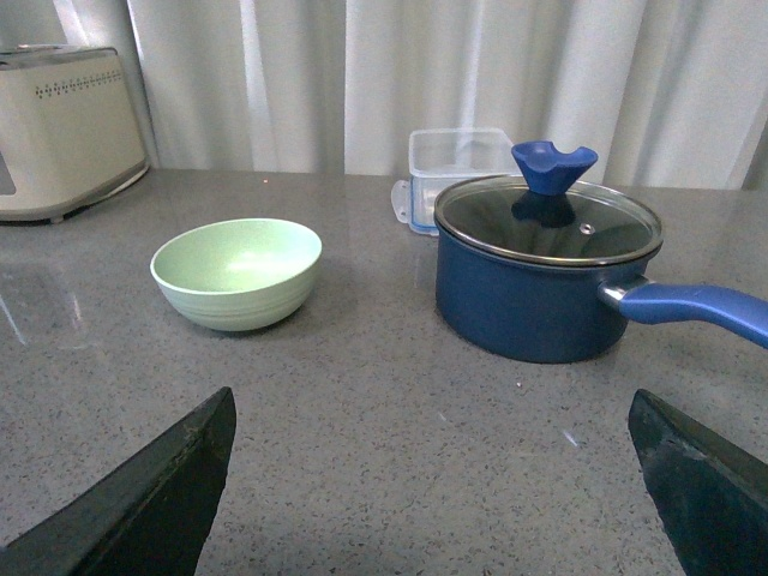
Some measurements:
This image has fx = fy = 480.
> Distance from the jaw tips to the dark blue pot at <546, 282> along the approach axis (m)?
0.196
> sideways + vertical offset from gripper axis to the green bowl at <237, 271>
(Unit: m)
left by 0.145, down by 0.134
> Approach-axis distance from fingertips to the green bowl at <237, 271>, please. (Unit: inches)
12.4
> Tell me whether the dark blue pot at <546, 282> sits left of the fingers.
no
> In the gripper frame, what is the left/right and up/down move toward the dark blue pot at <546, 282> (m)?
right by 0.096, down by 0.079
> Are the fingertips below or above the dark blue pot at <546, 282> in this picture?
below
